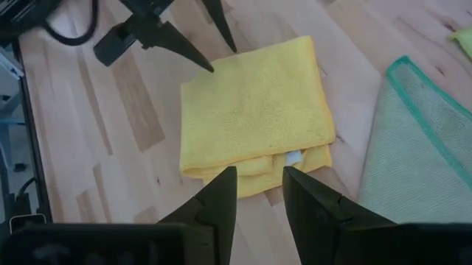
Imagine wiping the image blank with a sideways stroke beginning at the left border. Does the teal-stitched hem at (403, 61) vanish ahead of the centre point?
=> no
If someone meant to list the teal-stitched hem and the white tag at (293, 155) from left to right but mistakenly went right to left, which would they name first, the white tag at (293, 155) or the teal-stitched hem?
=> the teal-stitched hem
